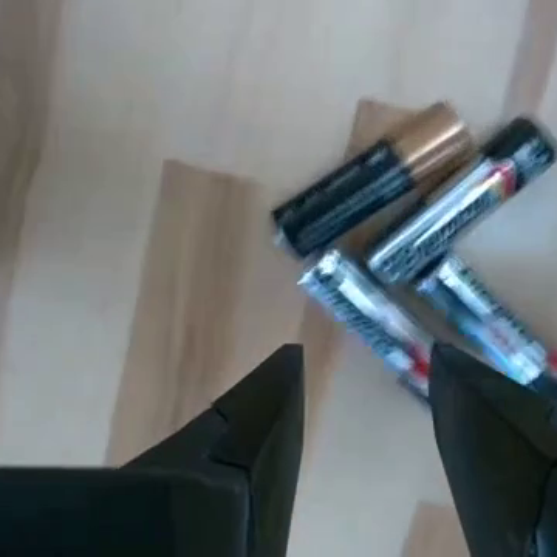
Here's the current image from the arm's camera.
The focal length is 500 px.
In the picture, if the silvery battery at [334, 280] slid a little to the left, would the sideways gap between the silvery battery at [334, 280] and the dark Duracell battery at [427, 146] widen?
Options: no | yes
-> yes
Moving the dark Duracell battery at [427, 146] the least distance sideways to touch a side border, which border, left or right, would it touch?
Options: left | right
-> right
